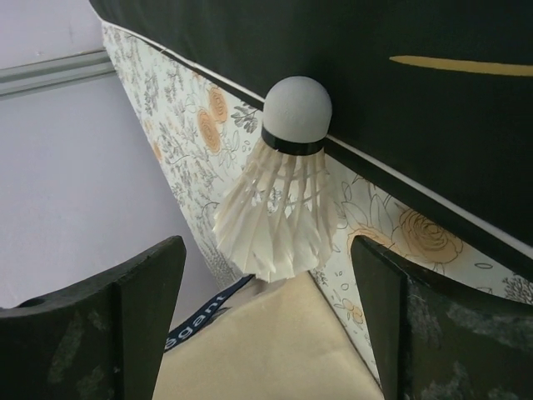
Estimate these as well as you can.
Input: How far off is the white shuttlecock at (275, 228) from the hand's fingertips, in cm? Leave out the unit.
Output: 0.9
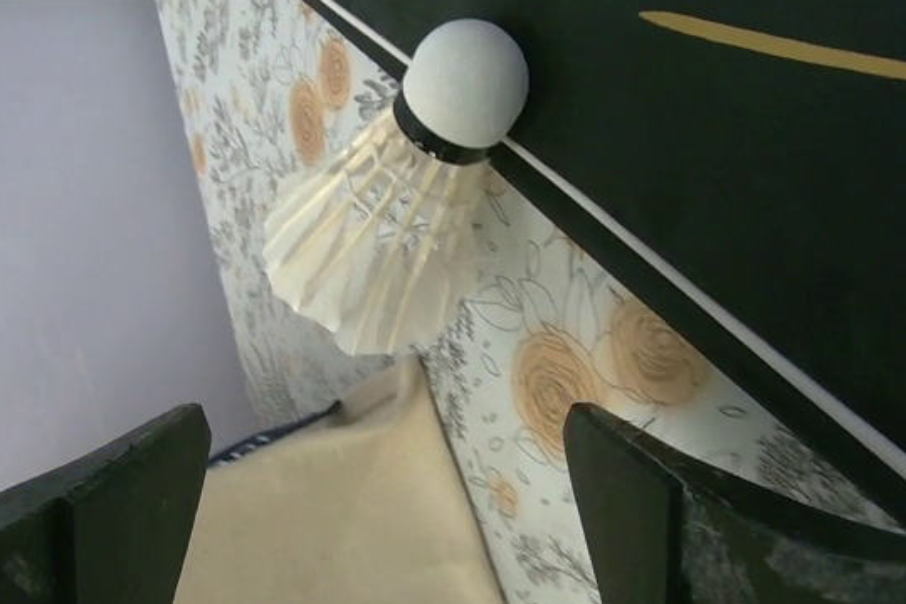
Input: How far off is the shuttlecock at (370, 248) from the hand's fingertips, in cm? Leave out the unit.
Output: 4.5
